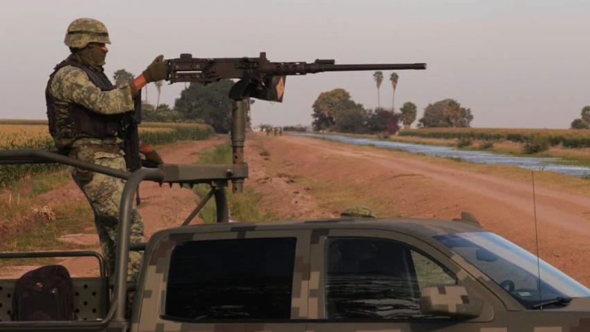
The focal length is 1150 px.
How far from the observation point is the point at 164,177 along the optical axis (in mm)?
6411

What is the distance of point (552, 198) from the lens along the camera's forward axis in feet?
93.2

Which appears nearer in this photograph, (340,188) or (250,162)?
(340,188)

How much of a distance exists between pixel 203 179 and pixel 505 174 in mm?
34630

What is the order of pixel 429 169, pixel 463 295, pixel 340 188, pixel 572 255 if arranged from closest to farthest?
pixel 463 295 → pixel 572 255 → pixel 340 188 → pixel 429 169

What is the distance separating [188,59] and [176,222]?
1514cm

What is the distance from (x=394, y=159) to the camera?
190ft

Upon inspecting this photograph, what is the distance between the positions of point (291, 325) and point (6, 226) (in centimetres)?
1812

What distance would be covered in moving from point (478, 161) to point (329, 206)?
101 ft

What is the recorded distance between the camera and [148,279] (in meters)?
5.82

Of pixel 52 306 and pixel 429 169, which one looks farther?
pixel 429 169

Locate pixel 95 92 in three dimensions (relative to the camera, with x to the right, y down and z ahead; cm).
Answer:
(-127, -47, 735)

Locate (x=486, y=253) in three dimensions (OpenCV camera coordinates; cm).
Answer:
(96, 44, 575)

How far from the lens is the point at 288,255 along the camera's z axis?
5.67 meters

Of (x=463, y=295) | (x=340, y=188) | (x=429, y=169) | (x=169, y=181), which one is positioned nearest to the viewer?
(x=463, y=295)

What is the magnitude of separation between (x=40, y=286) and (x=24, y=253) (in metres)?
0.52

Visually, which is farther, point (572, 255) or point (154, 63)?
point (572, 255)

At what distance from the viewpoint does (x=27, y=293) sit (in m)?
6.59

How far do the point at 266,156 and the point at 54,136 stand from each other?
6493 cm

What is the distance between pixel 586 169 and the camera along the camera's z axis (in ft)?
157

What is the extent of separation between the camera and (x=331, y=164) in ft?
176

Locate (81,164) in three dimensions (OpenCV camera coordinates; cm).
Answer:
(-117, -1, 630)

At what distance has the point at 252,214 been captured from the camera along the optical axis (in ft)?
84.3
